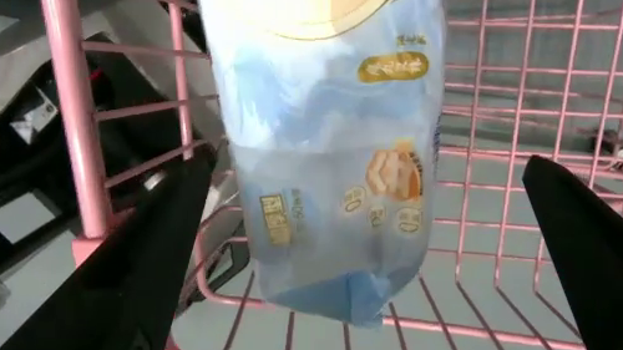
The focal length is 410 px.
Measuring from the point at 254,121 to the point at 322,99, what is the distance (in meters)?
0.023

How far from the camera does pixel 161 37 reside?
651 mm

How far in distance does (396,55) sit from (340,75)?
1.8 cm

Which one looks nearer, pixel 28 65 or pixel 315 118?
pixel 315 118

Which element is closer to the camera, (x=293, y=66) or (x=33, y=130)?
(x=293, y=66)

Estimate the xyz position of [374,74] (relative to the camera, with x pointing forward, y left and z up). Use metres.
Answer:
(0.129, -0.019, 0.031)

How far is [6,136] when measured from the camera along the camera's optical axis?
2.489ft

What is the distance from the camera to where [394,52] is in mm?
128

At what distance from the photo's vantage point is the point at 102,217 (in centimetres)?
13.0

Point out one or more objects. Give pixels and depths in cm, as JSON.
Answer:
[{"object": "pack", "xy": [315, 97], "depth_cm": 13.0}]

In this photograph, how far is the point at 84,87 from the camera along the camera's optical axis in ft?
0.401

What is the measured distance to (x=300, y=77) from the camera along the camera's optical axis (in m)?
0.129

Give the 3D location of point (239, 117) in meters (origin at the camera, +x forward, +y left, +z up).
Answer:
(0.136, 0.024, 0.018)

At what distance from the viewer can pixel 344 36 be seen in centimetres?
12.6

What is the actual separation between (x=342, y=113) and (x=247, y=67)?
0.033 meters

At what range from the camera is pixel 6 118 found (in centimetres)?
74.3

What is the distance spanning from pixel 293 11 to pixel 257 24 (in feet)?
0.038
